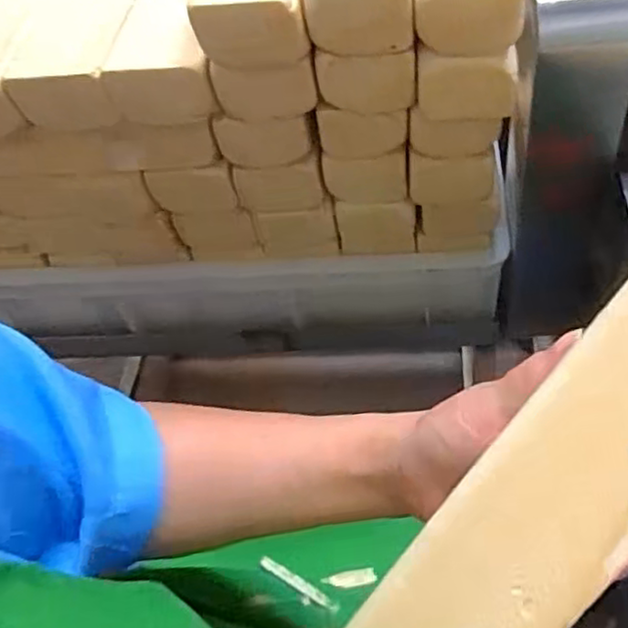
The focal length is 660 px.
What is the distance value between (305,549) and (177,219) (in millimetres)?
314

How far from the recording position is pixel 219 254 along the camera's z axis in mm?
682

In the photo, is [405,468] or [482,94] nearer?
[405,468]

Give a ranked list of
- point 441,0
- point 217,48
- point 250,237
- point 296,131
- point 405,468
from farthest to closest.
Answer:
point 250,237
point 296,131
point 217,48
point 441,0
point 405,468

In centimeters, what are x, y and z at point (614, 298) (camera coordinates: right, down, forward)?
(10.3, -0.6, 21.1)

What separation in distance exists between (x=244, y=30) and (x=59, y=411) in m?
0.267

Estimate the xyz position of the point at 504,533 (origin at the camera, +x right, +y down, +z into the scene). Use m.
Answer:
(0.069, 0.076, 0.236)

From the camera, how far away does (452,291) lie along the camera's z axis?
676 millimetres

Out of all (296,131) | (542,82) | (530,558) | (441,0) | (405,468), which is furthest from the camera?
(542,82)

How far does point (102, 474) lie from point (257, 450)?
0.075 m

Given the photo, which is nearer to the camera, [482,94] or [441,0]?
[441,0]

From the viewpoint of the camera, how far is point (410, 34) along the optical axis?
17.38 inches

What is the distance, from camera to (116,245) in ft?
2.234

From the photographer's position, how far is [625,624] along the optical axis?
1.003 m

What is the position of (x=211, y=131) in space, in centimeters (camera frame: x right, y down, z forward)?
(-8.0, -15.4, 54.8)

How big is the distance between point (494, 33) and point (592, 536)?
0.339 meters

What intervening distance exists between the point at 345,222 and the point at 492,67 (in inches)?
8.86

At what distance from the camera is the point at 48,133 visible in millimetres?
567

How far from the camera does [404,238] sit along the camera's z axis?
0.641 meters

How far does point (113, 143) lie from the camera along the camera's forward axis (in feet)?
1.873

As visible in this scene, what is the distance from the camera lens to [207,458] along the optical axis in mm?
372

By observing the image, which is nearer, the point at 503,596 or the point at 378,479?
the point at 503,596

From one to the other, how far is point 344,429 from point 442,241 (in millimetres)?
337
